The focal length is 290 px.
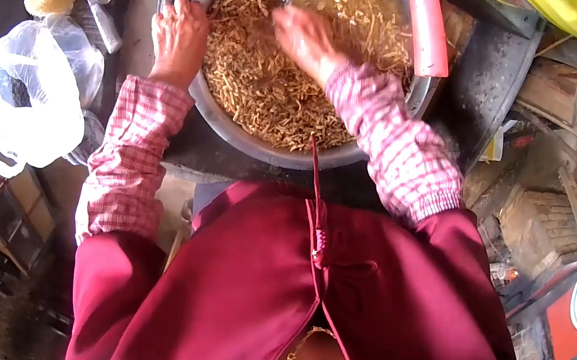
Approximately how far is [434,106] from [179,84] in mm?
525

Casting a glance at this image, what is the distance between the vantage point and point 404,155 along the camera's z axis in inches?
11.70

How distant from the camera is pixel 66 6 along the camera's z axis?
12.10 inches

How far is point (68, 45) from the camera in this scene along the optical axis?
333mm

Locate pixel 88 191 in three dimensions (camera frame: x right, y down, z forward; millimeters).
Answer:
(-239, 18, 282)

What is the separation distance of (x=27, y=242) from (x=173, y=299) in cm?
186.8

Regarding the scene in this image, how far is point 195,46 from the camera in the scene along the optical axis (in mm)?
312

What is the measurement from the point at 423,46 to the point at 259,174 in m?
0.386

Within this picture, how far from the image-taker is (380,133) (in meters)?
0.325

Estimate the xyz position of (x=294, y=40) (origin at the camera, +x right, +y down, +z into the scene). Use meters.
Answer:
(0.014, -0.190, 0.360)

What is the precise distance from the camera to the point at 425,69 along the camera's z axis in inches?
9.31

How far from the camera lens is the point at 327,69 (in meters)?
0.361

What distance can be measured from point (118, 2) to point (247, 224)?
434mm

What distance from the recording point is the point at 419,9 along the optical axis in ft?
0.715

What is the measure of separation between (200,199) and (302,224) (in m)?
0.313

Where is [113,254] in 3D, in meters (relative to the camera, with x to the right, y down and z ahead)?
(-0.172, 0.080, 0.241)

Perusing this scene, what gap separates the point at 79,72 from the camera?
1.173 ft
